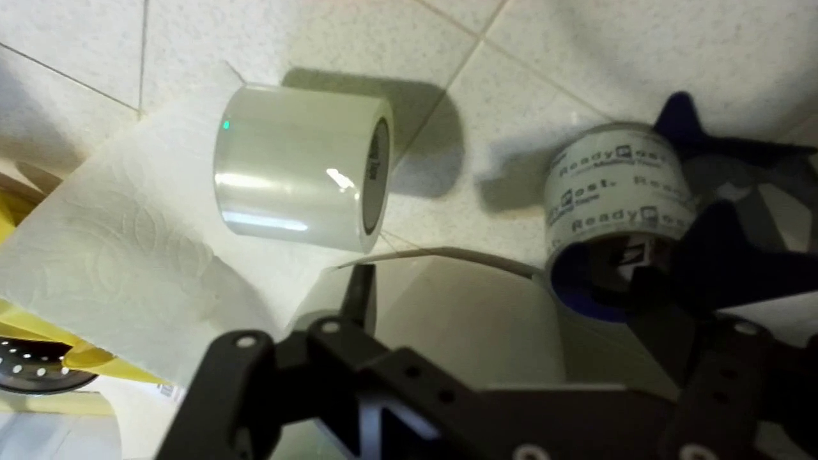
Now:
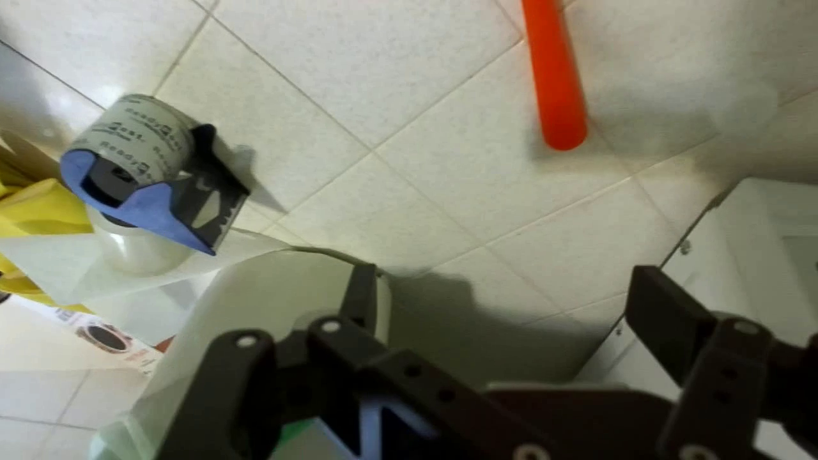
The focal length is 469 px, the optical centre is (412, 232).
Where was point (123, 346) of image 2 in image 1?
hidden
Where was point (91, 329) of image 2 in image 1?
hidden
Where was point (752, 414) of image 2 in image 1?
on the gripper
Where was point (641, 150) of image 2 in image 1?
out of view
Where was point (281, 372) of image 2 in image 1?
on the gripper
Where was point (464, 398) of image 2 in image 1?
on the gripper
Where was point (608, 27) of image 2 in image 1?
out of view
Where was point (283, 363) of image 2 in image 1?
on the gripper
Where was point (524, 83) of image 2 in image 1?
out of view
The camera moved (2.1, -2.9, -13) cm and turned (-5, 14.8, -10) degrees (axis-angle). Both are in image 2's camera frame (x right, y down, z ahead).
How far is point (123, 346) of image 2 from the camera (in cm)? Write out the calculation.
Match in image 1: hidden, so can't triangulate
Estimated depth ≈ 49.8 cm
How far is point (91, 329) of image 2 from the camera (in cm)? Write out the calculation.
Match in image 1: hidden, so can't triangulate
Estimated depth ≈ 48.6 cm
